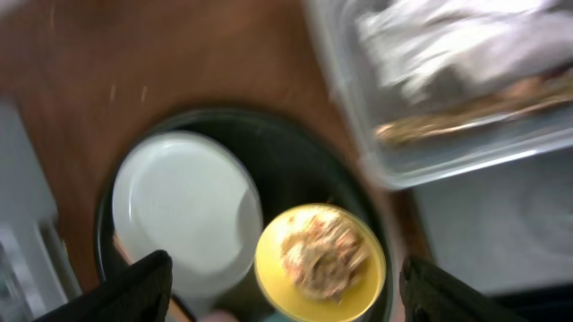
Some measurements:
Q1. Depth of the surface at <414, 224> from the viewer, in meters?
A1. 0.292 meters.

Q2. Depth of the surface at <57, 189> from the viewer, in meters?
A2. 0.394 meters.

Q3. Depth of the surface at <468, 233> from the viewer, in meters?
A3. 0.281 meters.

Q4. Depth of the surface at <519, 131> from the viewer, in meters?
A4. 0.239 meters.

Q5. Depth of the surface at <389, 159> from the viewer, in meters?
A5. 0.248 meters.

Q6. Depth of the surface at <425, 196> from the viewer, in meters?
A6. 0.286 meters.

